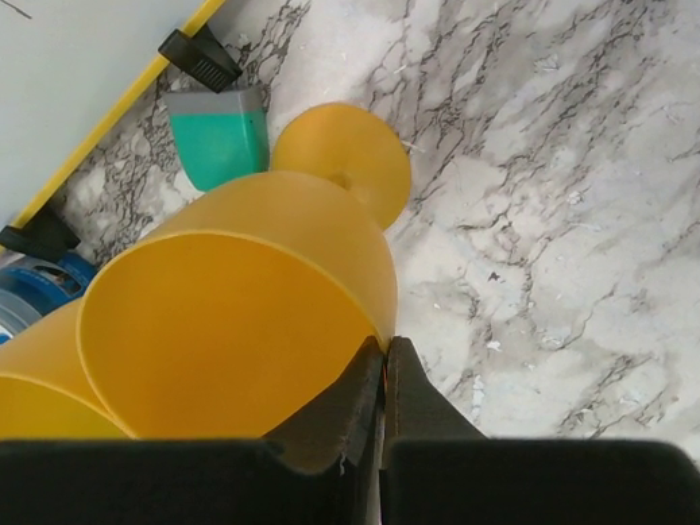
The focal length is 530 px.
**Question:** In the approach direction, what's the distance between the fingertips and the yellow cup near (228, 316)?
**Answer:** 2.2 cm

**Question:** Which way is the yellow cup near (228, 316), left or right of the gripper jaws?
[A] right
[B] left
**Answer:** [B] left

